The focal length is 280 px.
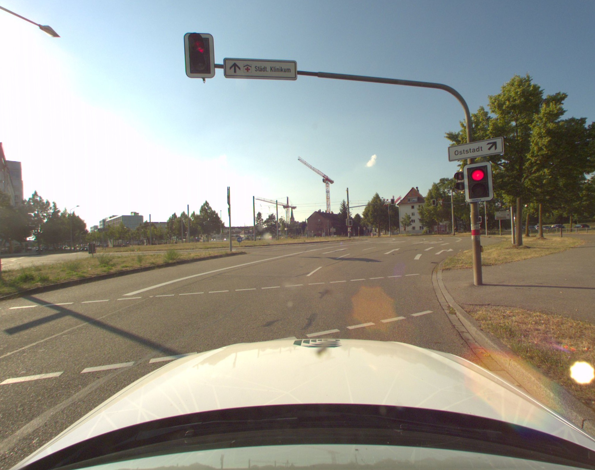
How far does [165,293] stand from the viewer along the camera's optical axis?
7.73 metres

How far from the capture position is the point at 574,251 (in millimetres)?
12731

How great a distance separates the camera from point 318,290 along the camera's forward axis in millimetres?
7682

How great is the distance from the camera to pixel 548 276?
7.63m

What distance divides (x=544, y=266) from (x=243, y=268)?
37.8 ft

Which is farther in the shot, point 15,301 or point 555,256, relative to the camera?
point 555,256

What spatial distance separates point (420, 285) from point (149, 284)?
8184mm

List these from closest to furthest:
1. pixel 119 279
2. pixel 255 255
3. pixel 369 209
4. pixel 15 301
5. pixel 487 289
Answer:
1. pixel 487 289
2. pixel 15 301
3. pixel 119 279
4. pixel 255 255
5. pixel 369 209

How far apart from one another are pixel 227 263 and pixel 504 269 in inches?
484

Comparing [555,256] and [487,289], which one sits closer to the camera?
[487,289]

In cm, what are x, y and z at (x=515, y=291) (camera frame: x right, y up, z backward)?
(497, -127, -619)

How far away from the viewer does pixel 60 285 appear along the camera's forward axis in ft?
30.5

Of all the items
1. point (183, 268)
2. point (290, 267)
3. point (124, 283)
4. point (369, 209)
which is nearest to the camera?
point (124, 283)

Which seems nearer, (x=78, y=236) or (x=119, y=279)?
(x=119, y=279)

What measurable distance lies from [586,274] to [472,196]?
62.3m

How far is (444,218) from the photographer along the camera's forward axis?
59.0 metres

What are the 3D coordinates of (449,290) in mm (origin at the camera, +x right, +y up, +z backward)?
(3855, -1378, -6999)

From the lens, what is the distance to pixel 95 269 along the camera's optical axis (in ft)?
40.9

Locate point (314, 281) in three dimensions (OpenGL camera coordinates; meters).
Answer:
(0.56, -1.44, -8.96)

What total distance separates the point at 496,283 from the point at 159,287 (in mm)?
9486

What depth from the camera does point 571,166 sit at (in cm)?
1280

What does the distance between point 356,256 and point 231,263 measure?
737 centimetres

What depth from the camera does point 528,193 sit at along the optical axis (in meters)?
17.3
